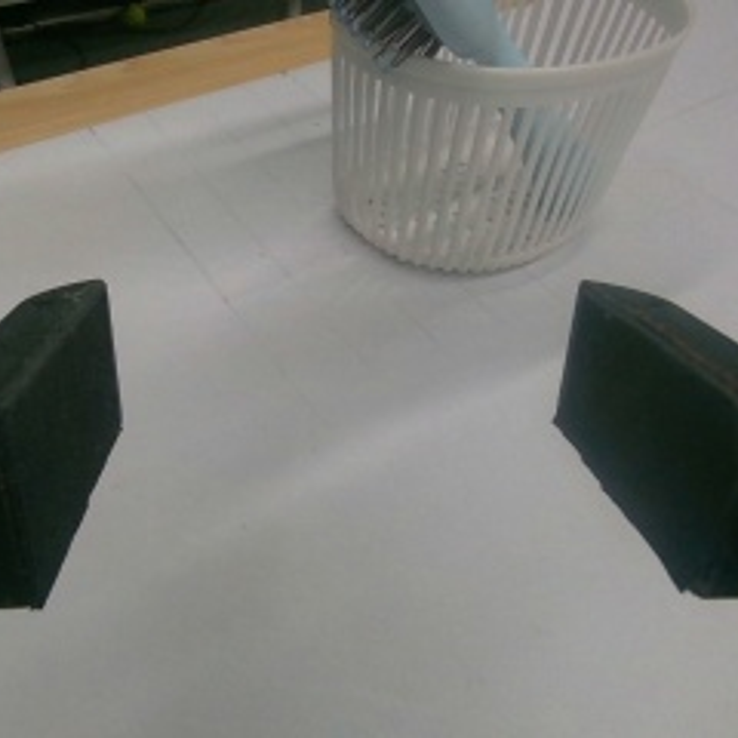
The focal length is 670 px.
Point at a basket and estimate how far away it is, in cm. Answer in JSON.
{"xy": [499, 130], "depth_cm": 22.9}
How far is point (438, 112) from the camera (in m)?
0.226
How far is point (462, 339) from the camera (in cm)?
26.4
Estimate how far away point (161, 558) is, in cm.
20.3
